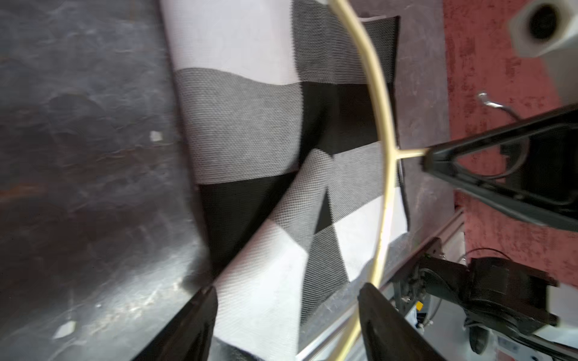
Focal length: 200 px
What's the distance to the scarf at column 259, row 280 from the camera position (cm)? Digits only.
14.3
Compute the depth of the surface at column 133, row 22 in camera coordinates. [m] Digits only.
0.129
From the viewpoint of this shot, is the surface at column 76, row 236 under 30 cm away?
yes
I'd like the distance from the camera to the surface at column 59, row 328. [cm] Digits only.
10.9
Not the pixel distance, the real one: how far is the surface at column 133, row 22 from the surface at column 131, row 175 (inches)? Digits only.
3.6
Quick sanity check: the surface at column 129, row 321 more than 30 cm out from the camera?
no
